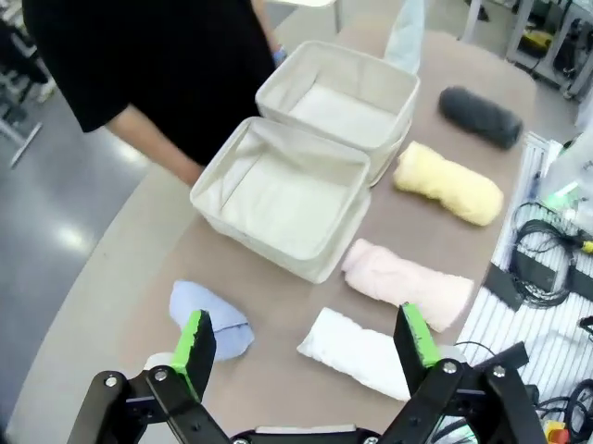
**What's the length of the vector from the point at (530, 39) to the point at (163, 304), in mm? Answer in JSON.**
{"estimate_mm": 2670}

**I'd like the distance from the camera to the point at (44, 116). In mm, please. Answer in JSON.**
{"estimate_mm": 2427}

**ok so the point at (530, 39) and the point at (451, 270), which one is further away from the camera in this shot
Answer in JSON.**
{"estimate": "point at (530, 39)"}

**Give the 3D distance separating the point at (422, 81) and the point at (451, 270). In mm, please. Answer in JSON.**
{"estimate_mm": 489}

**How far into the scene is the point at (163, 304), counting from the camera, in mm? Answer in JSON.**
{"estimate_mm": 657}

